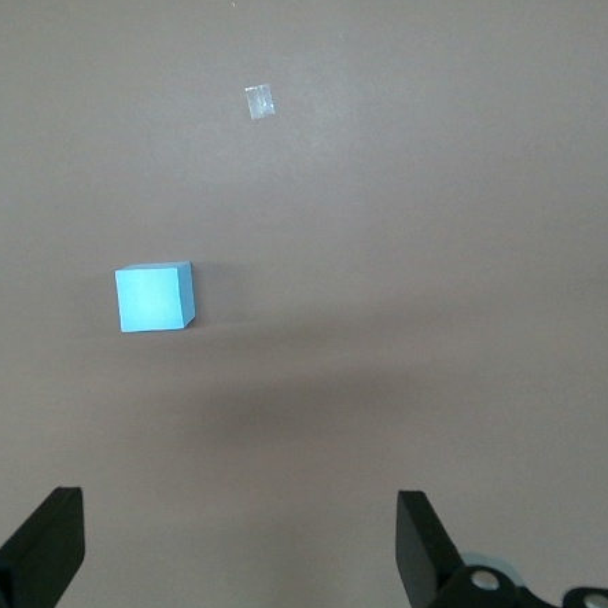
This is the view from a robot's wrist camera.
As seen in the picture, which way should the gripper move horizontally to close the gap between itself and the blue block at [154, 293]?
left

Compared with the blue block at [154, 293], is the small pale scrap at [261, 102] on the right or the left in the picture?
right

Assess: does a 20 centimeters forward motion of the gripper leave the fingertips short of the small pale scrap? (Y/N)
Y

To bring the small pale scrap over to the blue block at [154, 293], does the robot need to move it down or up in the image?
down

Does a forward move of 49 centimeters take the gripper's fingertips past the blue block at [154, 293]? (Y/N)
Y

